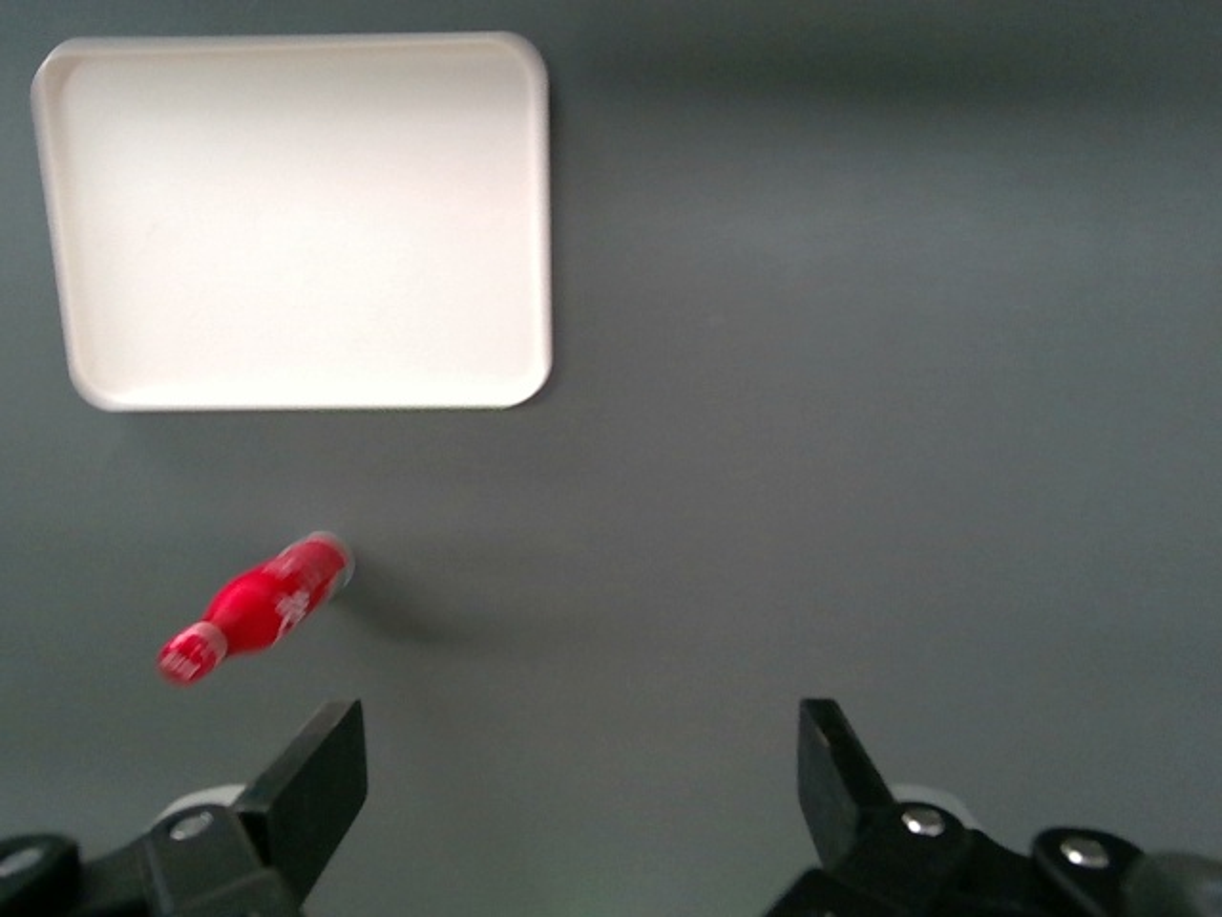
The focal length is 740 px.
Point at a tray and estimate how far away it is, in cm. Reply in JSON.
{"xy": [298, 222], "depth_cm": 56.5}
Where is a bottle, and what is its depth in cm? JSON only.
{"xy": [258, 604], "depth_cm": 49.3}
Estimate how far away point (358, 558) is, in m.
0.61
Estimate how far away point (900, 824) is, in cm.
9.4
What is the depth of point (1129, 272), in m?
0.55
